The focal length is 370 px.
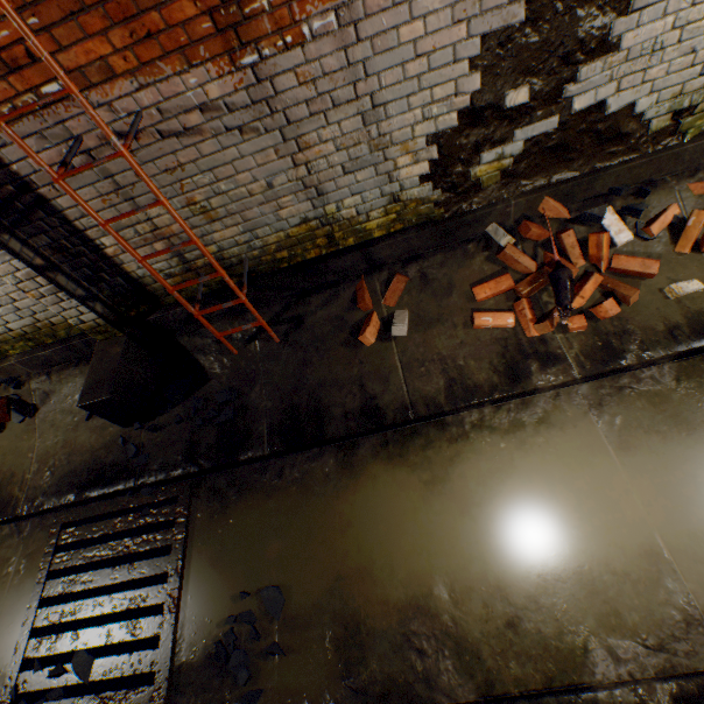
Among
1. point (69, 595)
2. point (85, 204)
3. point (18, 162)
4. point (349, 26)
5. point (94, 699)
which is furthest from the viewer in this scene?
point (69, 595)

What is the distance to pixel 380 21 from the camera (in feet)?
6.67

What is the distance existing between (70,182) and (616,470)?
4144 millimetres

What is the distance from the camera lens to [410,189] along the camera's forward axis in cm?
290

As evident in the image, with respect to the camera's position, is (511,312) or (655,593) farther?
(511,312)

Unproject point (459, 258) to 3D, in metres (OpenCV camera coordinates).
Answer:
(0.94, -0.82, 3.23)

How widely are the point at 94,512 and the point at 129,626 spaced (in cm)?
107

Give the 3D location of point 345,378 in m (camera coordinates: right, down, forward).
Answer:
(-0.05, 0.22, 3.25)

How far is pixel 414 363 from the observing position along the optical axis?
3.14 m

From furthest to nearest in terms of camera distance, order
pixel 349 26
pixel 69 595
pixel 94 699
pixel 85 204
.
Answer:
pixel 69 595 → pixel 94 699 → pixel 85 204 → pixel 349 26

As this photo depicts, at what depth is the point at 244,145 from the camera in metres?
2.48

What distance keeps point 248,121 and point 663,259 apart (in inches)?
129

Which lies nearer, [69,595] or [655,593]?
[655,593]

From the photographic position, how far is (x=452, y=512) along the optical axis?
2621 millimetres

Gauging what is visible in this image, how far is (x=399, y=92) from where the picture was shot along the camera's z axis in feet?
7.68

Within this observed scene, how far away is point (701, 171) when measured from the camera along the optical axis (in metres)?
2.93

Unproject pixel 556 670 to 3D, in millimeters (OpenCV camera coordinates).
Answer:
(1130, 1755, 2072)

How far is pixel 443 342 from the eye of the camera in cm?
314

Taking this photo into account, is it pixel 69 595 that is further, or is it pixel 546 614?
pixel 69 595

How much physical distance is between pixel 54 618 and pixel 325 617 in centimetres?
227

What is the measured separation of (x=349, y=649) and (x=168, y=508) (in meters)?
1.85

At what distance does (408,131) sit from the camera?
2548 mm

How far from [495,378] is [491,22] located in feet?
7.40
